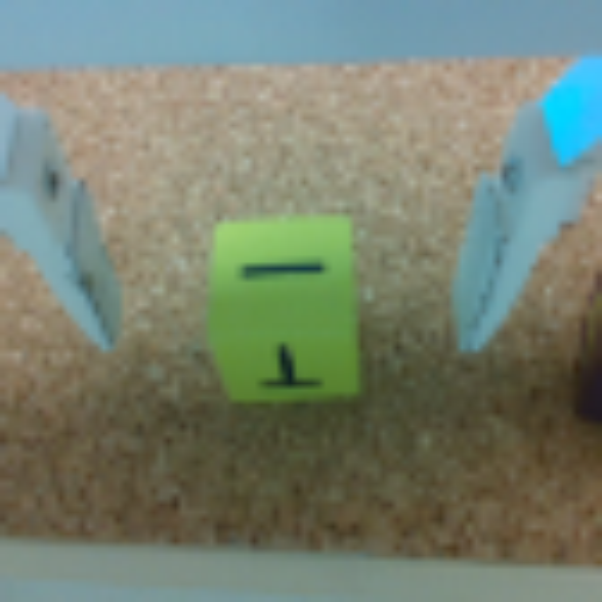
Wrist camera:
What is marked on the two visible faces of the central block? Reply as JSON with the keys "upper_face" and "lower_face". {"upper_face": "a single dark horizontal line", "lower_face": "a dark upside-down T shape"}
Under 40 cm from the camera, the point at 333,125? yes
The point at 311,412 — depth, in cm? 19.8 cm
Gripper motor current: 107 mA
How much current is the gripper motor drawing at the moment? The gripper motor is drawing 107 mA.
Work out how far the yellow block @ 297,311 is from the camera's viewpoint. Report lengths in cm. 16.4 cm
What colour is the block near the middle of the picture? Yellow-green
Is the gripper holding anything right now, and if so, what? Nothing
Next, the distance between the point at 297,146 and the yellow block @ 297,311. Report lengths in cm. 10.3 cm
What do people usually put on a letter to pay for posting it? A postage stamp
